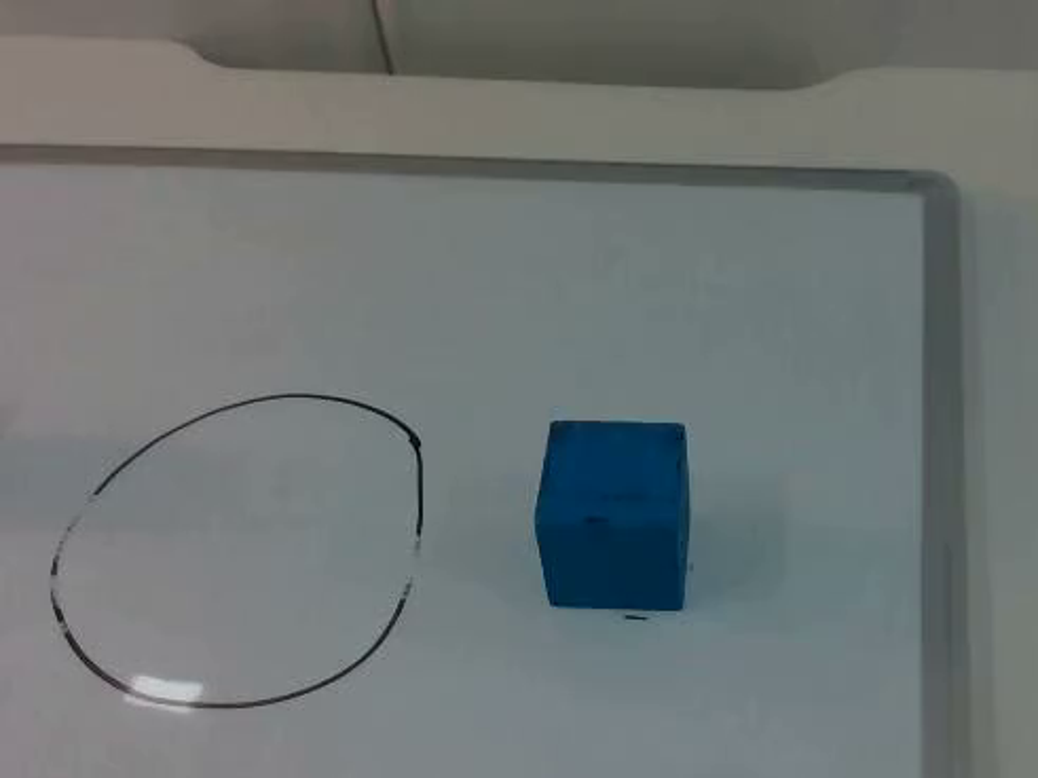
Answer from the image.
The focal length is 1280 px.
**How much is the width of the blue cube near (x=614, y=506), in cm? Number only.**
5.1

